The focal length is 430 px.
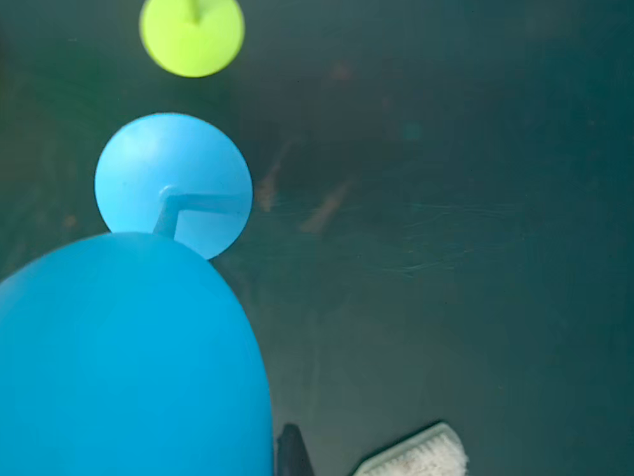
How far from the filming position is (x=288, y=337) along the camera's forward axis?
303 mm

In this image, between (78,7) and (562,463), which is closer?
(78,7)

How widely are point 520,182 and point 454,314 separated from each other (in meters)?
0.111

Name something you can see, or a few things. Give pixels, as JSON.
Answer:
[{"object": "blue wine glass", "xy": [72, 385]}]

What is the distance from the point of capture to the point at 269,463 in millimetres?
76

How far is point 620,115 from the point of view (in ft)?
1.239

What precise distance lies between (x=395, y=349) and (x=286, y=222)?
4.48 inches

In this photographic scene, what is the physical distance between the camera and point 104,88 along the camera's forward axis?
0.285m

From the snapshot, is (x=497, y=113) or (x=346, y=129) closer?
(x=346, y=129)

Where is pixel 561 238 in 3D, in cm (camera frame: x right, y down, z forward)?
(18.3, -0.2, 35.6)

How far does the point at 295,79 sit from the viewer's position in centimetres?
31.9

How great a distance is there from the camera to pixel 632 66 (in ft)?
1.262

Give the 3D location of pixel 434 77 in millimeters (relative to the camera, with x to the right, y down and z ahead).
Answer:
(90, -119, 344)

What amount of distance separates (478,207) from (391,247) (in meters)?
0.075

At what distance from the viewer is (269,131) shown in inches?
12.24

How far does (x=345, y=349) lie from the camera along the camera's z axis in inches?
12.24

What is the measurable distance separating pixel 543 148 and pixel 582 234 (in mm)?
68

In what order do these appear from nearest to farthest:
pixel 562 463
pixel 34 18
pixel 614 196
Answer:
pixel 34 18 < pixel 562 463 < pixel 614 196
